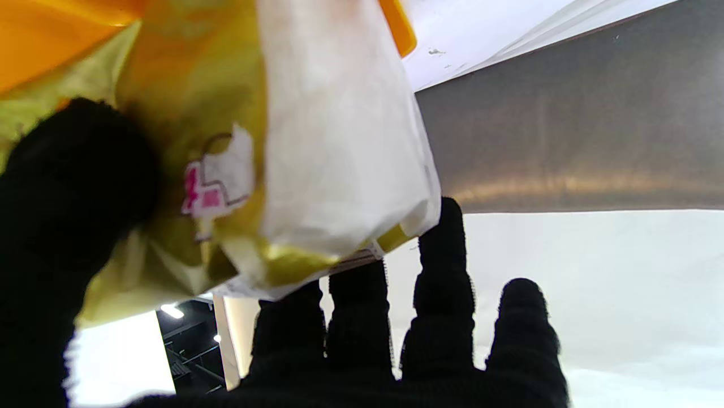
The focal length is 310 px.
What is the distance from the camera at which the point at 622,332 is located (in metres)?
0.33

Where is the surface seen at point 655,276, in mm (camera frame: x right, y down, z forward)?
(302, 68, 310)

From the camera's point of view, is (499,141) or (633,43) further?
(499,141)

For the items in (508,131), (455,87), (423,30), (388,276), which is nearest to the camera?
(423,30)

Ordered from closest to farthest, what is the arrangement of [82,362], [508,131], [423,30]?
[423,30] < [508,131] < [82,362]

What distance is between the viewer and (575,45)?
32.0cm

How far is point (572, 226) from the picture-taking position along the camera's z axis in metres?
0.35

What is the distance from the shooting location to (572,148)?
336mm

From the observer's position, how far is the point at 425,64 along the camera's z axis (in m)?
0.33

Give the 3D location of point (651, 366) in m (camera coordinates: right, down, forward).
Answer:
(0.310, 0.166, 0.320)

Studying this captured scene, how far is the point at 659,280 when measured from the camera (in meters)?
0.31

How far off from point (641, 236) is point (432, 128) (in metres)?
0.27

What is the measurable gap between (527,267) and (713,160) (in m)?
0.20

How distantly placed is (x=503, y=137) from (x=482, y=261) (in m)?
0.17

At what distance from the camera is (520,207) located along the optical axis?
0.38 m

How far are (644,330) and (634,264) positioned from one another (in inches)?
2.78

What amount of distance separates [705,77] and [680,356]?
26.8 centimetres

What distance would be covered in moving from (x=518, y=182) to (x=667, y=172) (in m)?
0.13

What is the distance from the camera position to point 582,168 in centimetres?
33.3

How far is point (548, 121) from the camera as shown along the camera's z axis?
34.7 centimetres

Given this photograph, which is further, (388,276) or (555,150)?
(388,276)

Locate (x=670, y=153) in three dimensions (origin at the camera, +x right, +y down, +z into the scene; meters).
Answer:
(0.296, -0.052, 0.288)

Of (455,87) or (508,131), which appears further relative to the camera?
(455,87)
